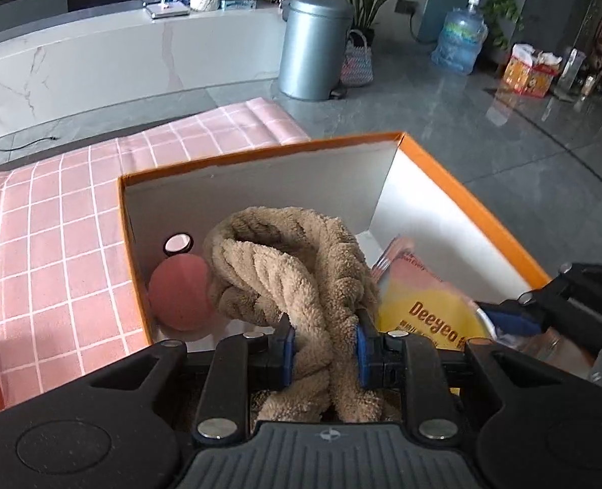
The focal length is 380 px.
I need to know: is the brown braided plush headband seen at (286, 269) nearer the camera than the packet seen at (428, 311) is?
Yes

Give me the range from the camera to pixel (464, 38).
186.7 cm

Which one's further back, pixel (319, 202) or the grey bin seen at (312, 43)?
The grey bin seen at (312, 43)

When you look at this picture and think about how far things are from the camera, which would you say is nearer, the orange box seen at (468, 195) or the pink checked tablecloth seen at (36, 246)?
The orange box

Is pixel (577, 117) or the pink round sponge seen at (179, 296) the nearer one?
The pink round sponge seen at (179, 296)

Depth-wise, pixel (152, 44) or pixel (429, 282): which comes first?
Pixel (429, 282)

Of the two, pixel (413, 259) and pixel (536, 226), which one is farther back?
Pixel (536, 226)

